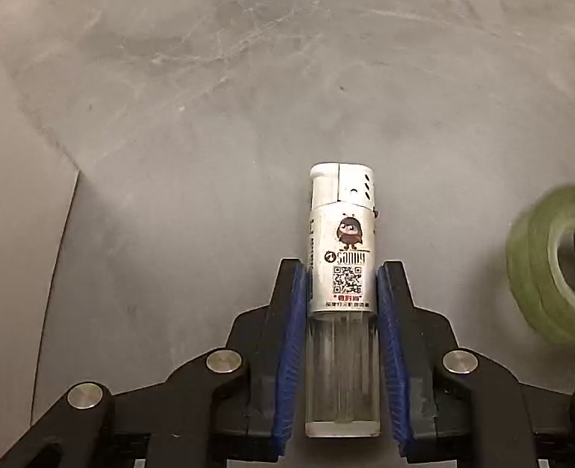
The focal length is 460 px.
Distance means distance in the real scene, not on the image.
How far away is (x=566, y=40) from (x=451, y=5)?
0.061m

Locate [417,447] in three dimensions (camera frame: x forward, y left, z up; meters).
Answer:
(0.070, -0.021, -0.037)

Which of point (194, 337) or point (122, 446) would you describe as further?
point (194, 337)

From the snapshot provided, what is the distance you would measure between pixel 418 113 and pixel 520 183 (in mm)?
46

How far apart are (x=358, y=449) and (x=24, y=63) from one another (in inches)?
8.60

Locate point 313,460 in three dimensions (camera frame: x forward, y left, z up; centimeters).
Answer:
(11.8, -0.5, -6.4)

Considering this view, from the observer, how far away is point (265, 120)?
0.541ft

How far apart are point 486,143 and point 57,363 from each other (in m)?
0.168

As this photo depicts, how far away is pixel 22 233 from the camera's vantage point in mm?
116

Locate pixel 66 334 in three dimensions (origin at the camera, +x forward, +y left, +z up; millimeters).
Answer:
(136, 73, -35)

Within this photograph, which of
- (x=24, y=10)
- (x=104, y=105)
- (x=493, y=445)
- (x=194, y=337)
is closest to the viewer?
(x=493, y=445)

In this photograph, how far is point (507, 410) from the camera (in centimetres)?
6.6

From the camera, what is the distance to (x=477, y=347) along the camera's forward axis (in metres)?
0.126

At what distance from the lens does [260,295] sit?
0.455ft

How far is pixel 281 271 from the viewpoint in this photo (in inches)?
4.70

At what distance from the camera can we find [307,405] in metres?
0.119

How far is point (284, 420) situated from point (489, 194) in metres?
0.108

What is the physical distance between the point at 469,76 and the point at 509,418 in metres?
0.146

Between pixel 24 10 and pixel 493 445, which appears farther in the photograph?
pixel 24 10

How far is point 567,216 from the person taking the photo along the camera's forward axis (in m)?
0.112

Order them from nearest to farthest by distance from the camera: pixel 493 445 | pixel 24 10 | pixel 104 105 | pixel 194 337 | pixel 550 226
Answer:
pixel 493 445 < pixel 550 226 < pixel 194 337 < pixel 104 105 < pixel 24 10

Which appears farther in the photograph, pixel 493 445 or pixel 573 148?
pixel 573 148

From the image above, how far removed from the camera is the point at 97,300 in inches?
5.53
